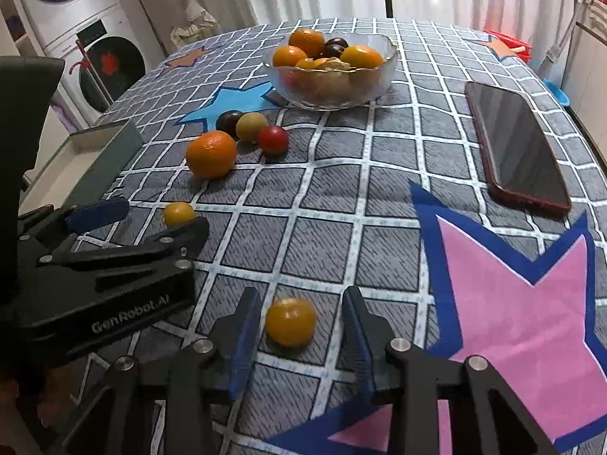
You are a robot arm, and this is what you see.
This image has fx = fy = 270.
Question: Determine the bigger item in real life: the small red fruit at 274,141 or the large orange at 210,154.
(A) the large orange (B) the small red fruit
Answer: A

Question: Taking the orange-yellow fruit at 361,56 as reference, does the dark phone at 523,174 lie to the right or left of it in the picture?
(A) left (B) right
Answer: B

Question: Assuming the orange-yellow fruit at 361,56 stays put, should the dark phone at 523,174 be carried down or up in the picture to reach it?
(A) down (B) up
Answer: B

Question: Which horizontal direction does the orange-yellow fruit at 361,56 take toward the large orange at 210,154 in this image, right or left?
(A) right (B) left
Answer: B

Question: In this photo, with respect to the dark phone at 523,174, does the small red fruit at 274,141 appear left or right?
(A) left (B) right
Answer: A

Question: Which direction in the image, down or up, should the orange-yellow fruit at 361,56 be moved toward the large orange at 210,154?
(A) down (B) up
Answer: A

